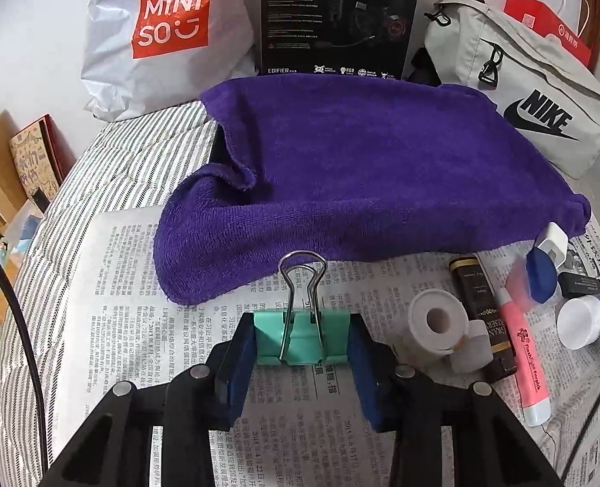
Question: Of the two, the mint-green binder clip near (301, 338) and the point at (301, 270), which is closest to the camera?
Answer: The mint-green binder clip near (301, 338).

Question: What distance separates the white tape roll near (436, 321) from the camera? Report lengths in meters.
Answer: 0.102 meters.

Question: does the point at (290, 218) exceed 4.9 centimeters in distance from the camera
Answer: Yes.

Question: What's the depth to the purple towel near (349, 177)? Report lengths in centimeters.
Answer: 18.6 centimeters.

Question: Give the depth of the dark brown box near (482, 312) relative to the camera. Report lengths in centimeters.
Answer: 11.9 centimeters.

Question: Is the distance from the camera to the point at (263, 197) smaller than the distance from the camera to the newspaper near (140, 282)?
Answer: No.

